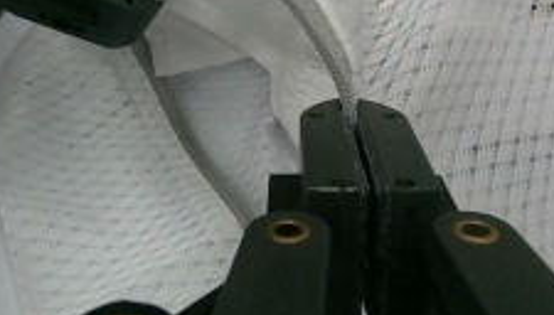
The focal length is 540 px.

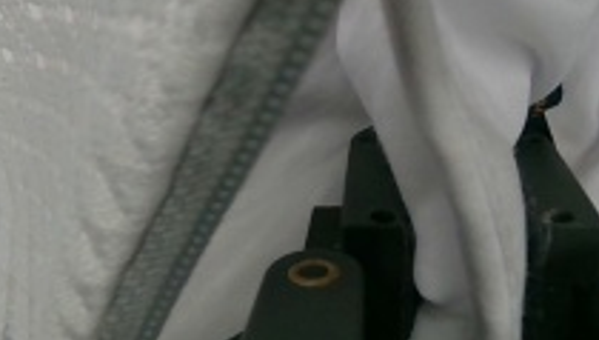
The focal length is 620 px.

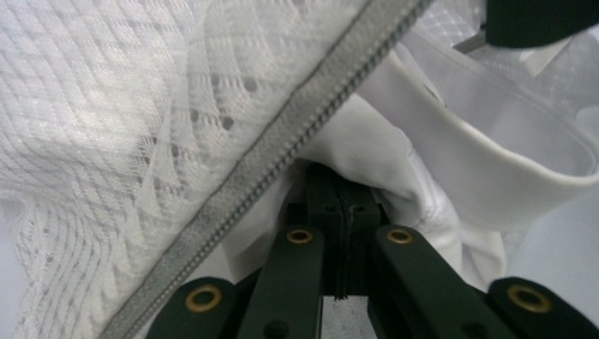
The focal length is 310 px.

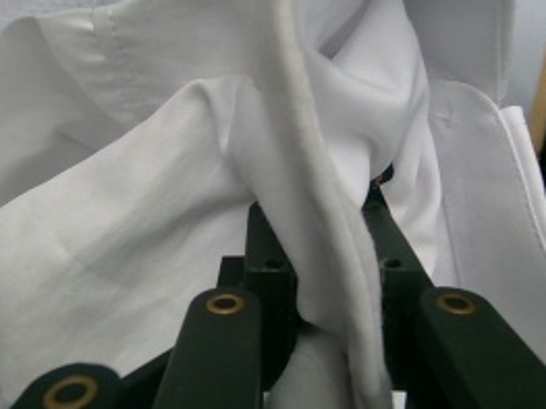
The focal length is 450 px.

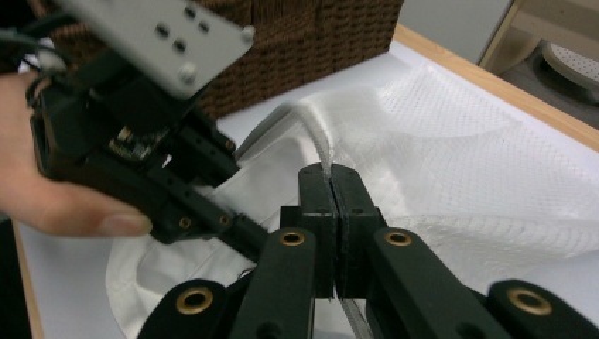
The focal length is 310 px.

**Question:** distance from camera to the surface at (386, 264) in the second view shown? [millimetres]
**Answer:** 77

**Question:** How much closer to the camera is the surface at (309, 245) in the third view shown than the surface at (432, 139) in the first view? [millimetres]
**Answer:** 96

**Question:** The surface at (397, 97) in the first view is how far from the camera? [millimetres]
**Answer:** 164

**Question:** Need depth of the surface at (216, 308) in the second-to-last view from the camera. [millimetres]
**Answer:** 70

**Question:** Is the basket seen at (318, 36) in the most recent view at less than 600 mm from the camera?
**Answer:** Yes.

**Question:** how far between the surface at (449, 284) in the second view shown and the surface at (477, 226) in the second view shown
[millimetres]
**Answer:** 9

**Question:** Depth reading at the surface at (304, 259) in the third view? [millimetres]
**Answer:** 67

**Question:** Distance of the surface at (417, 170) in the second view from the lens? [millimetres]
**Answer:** 78

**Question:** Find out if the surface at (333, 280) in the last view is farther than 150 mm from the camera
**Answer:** No.

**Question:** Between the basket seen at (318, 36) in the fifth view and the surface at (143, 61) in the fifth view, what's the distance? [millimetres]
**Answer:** 275

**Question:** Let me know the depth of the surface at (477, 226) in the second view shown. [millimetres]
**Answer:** 71

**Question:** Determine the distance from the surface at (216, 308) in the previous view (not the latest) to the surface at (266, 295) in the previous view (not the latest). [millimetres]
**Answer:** 11

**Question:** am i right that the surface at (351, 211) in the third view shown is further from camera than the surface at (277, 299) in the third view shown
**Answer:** Yes.

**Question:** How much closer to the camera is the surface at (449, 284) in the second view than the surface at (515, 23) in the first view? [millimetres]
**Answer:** 93

